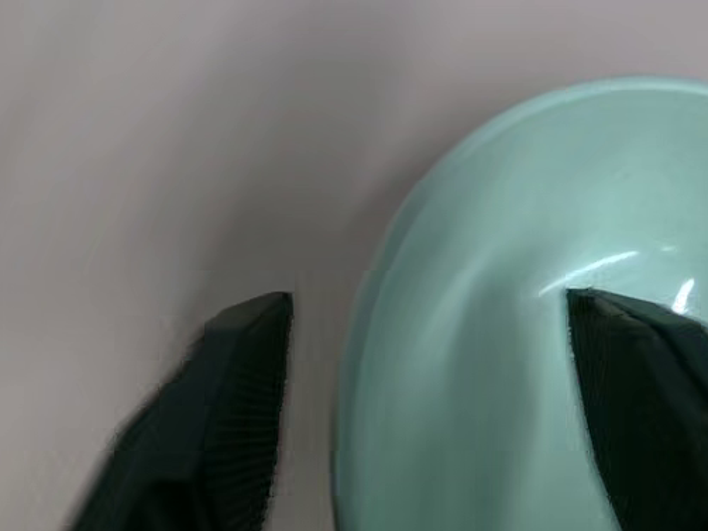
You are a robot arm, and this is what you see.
farther from camera (the point at (466,480) vs the point at (106,155)) = point at (106,155)
farther from camera (the point at (93,133) vs the point at (270,459)) = point at (93,133)
farther from camera (the point at (669,366) vs the point at (199,103)) = point at (199,103)
the point at (47,304) camera distance (cm) = 13.8
